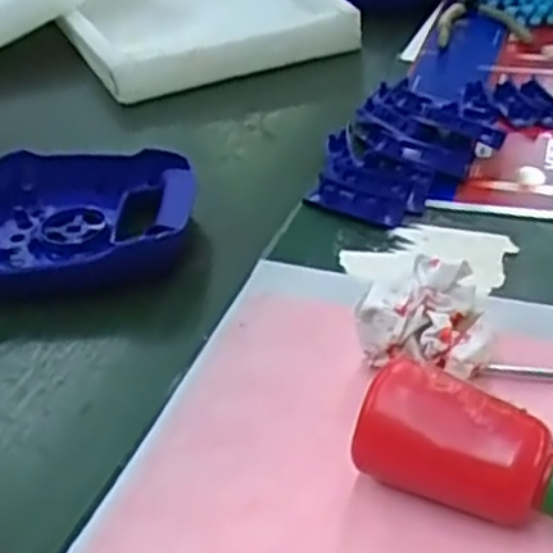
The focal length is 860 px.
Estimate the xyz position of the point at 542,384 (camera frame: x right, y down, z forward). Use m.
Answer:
(0.163, 0.066, 0.516)

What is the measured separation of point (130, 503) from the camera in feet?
1.556

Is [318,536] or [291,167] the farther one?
[291,167]

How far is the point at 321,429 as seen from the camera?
50.8 centimetres

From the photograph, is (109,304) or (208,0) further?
(208,0)

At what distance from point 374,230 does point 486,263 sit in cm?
9.6

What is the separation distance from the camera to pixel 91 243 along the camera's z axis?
697 millimetres

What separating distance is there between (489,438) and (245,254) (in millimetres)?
372

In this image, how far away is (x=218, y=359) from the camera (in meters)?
0.561

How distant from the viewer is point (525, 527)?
433 millimetres

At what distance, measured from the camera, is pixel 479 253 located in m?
0.639

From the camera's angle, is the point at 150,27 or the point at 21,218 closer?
the point at 21,218

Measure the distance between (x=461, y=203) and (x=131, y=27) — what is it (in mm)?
609

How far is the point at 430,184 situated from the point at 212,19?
21.65 inches

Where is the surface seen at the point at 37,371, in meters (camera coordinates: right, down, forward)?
(-0.161, 0.064, 0.588)

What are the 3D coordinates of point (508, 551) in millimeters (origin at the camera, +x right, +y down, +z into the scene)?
(117, 139, 426)

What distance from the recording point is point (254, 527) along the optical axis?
457mm

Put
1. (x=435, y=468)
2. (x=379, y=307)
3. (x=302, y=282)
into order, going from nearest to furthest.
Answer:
(x=435, y=468), (x=379, y=307), (x=302, y=282)

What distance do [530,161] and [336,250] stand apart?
214 millimetres

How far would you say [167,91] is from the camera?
2.965 ft

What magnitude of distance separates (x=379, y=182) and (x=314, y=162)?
0.356 ft

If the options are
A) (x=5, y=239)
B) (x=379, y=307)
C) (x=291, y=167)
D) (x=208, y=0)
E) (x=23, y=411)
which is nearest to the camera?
(x=379, y=307)

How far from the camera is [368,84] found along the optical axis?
1.073 meters
